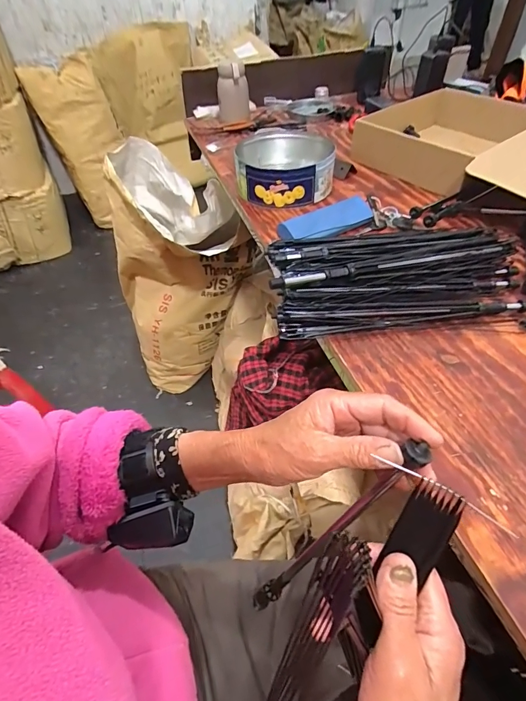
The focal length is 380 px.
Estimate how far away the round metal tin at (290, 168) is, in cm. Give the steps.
Edges: (234, 165), (334, 165)
True size ≈ 19.7 cm
Apparent size = 334 - 234 = 100 px
Depth = focal length · true size / apparent size = 380 · 19.7 / 100 = 74.9 cm
